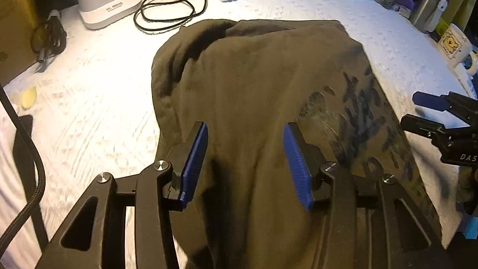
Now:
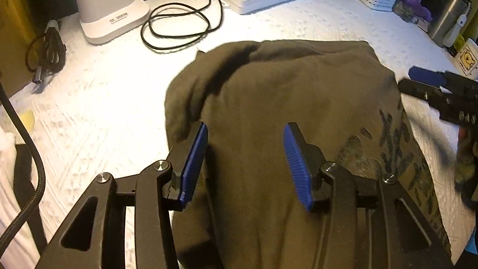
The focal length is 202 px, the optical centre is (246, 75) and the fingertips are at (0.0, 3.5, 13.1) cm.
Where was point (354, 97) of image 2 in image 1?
[319, 62]
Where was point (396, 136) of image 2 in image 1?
[363, 96]
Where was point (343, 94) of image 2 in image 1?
[309, 59]
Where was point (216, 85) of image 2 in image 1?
[195, 53]
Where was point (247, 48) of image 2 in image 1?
[224, 24]
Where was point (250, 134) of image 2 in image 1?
[225, 94]
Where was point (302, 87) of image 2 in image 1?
[272, 55]
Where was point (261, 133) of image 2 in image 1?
[234, 92]
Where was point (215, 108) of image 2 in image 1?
[192, 69]
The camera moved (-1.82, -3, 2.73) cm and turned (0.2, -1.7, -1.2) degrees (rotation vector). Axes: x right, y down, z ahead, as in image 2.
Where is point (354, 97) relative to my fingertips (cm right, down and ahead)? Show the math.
In image 1: (319, 62)
Lens distortion: too large to triangulate
Depth by eye ≈ 15.3 cm
Right of the camera ≈ 9.2 cm
Down from the camera ≈ 1.9 cm
From the fingertips = (right, down, depth) - fingertips = (9.2, 1.9, 15.3) - (0.0, 3.5, 13.1) = (9.2, -1.6, 2.2) cm
If I closed now, would that point be between the fingertips? no
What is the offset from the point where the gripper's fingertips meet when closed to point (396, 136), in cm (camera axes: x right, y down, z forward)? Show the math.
In image 1: (363, 96)
Lens distortion: too large to triangulate
Depth by eye ≈ 13.3 cm
Right of the camera ≈ 13.0 cm
Down from the camera ≈ 5.3 cm
From the fingertips = (right, down, depth) - fingertips = (13.0, 5.3, 13.3) - (0.0, 3.5, 13.1) = (13.0, 1.8, 0.2) cm
If I closed now, would that point be between the fingertips? no
